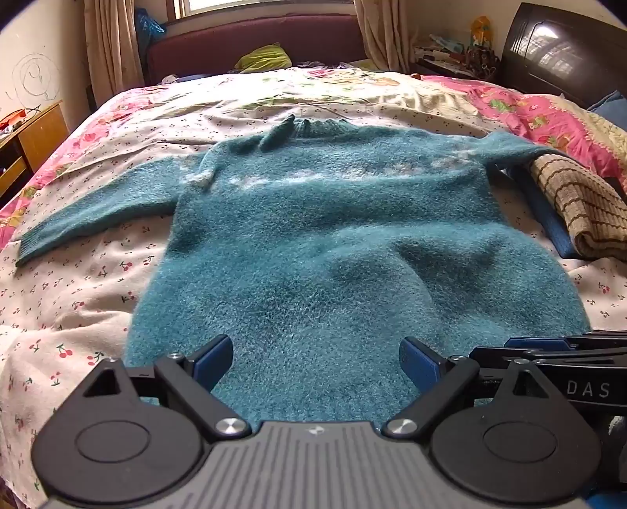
Prompt: The point at column 83, row 130 is it farther from camera than the fuzzy teal sweater @ column 333, row 243? (yes/no)
Response: Yes

Prompt: What's the camera depth reading for the spot @ column 255, row 43, in millimeters? No need to be exact. Don't use digits.
Response: One thousand five hundred eighty-six millimetres

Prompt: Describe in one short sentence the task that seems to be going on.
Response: A garment laid out flat on a bed seems about to be folded.

Prompt: When you look at this picture and think about how far things are from the camera, which would you say is nearer, the point at column 317, row 54 or the bed sheet @ column 78, row 313?
Response: The bed sheet @ column 78, row 313

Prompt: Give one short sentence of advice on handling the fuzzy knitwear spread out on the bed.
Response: Grip it gently and lift it without pulling hard, so the soft knit doesn't stretch or snag.

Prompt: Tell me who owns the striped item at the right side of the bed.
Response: Can't tell from the photo.

Prompt: depth of the point at column 105, row 212
Measure in millimeters. No need to be exact. Don't use digits.
Response: Three hundred twenty-one millimetres

